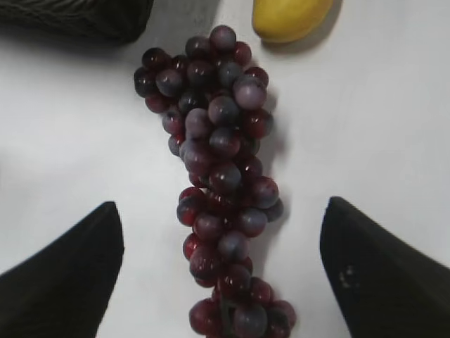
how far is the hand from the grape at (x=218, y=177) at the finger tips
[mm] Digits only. 75
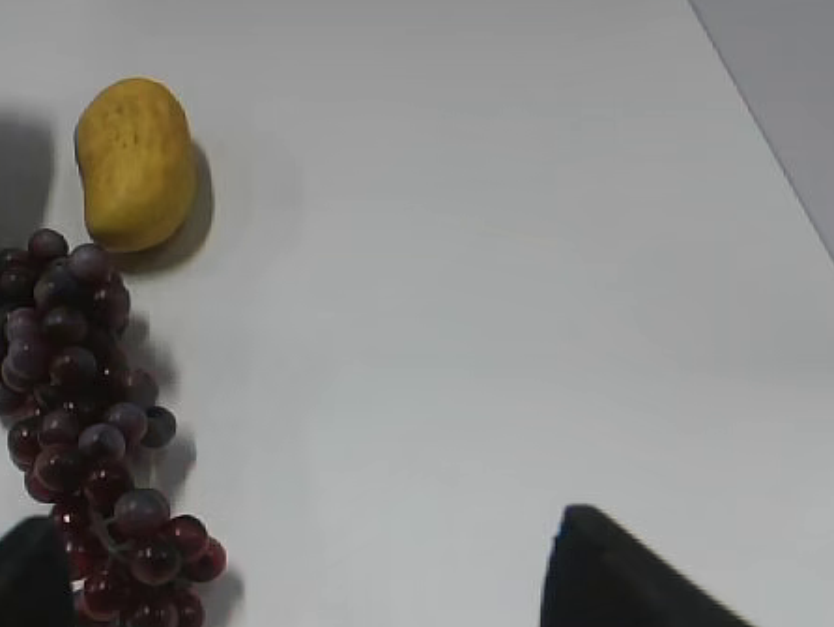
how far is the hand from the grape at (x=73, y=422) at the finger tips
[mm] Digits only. 256
